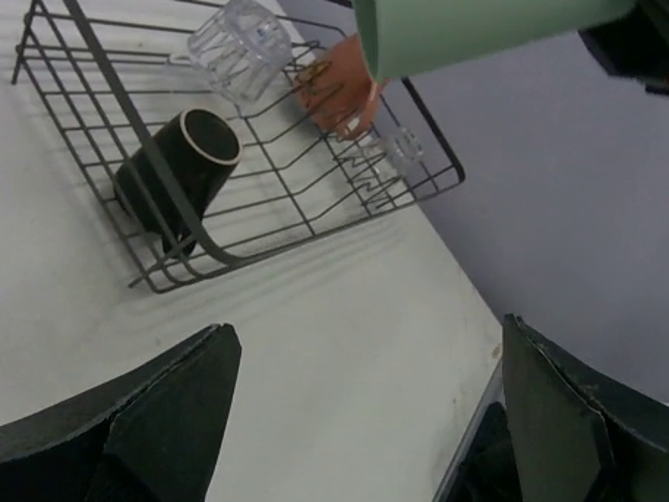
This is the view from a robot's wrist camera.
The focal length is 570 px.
Which of the spot at (557,373) and the spot at (135,46) is the camera farther from?
Answer: the spot at (135,46)
Which is farther out, the salmon-pink cup at (338,81) or the spot at (192,54)?
Answer: the salmon-pink cup at (338,81)
Estimate depth: the spot at (555,31). Round it.
Answer: 11 inches
How far is the spot at (135,46) away from the salmon-pink cup at (338,81)? Round it.
Answer: 8 inches
Looking at this photo, what's the depth of the spot at (598,353)? Round it.
Answer: 31 inches
I'm trying to tell which is farther from the camera, the spot at (363,303) or the spot at (113,169).
Answer: the spot at (363,303)
What's the straight distance from the spot at (113,169) over to the spot at (555,31)? Round it.
Answer: 14 inches
